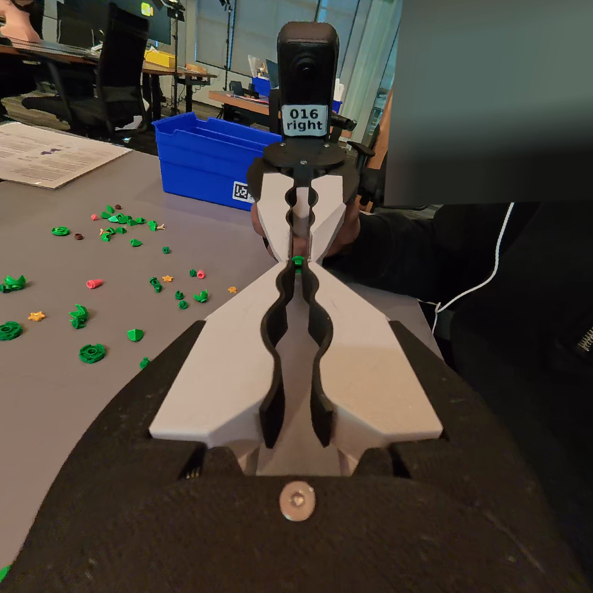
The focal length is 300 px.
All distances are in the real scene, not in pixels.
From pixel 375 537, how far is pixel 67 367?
9.57 inches

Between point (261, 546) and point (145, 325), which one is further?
point (145, 325)

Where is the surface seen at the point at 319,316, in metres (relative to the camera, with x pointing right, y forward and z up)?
(0.008, 0.105, -0.007)

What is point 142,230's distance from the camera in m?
0.393

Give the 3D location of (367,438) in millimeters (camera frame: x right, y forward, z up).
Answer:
(16, 66, -31)

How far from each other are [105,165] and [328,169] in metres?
0.488

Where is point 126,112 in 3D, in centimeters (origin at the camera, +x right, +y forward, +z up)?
(-112.5, 202.1, 122.0)

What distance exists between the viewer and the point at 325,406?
7.1cm

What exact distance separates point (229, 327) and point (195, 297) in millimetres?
221

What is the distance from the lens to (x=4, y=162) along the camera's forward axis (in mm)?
453

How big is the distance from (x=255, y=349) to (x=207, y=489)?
0.038 m

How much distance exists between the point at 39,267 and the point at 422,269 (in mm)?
428

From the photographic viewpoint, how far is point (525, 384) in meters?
0.225

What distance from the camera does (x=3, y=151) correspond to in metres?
0.487

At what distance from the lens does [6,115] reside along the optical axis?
7.254ft

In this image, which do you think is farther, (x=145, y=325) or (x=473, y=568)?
(x=145, y=325)

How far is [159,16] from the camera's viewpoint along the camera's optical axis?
14.887ft

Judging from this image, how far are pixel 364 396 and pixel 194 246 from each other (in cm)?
36.0

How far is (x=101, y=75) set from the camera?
1.691 m

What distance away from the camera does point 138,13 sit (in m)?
4.548
